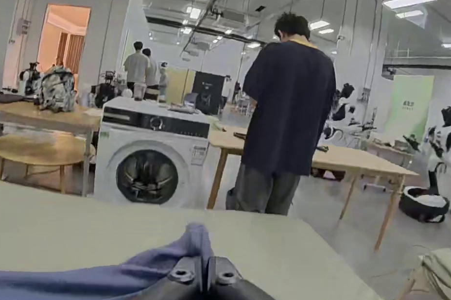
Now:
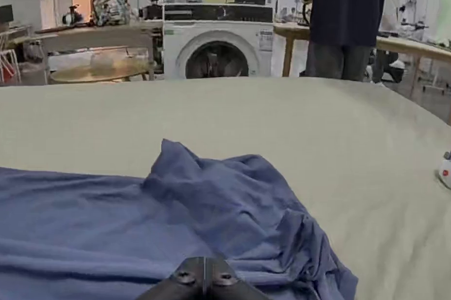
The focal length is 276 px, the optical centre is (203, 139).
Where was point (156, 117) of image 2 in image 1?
[60, 259]
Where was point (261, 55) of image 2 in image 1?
[191, 168]
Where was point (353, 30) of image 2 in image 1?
[286, 157]
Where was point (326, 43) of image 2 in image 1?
[257, 168]
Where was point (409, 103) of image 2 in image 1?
[322, 248]
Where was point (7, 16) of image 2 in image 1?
out of view
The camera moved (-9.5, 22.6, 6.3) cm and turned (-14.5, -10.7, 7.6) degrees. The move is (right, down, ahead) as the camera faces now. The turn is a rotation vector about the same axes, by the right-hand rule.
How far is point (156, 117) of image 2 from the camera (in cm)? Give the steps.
Same point in image 1: (60, 259)
Lens distortion: too large to triangulate
Estimated depth ≈ 64.5 cm
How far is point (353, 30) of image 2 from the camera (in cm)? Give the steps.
Same point in image 1: (286, 157)
Lens distortion: too large to triangulate
Estimated depth ≈ 111.6 cm
